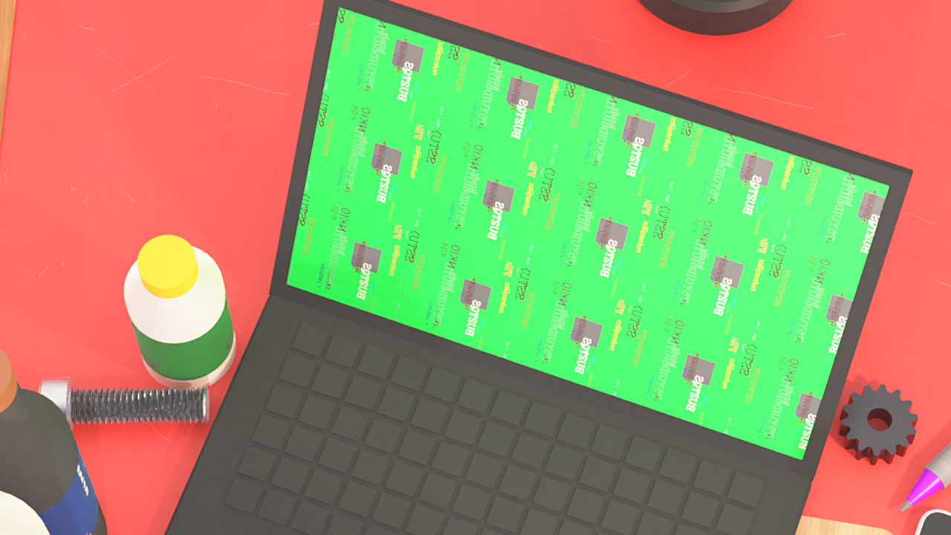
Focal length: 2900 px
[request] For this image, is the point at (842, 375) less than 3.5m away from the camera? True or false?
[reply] True.
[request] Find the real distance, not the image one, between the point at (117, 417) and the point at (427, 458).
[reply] 0.17m.
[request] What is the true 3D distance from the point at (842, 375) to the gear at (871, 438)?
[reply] 0.06m.
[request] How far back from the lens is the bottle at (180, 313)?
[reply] 1.49m.
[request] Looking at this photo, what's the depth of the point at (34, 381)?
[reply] 1.57m.
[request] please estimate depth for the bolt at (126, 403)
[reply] 1.54m.
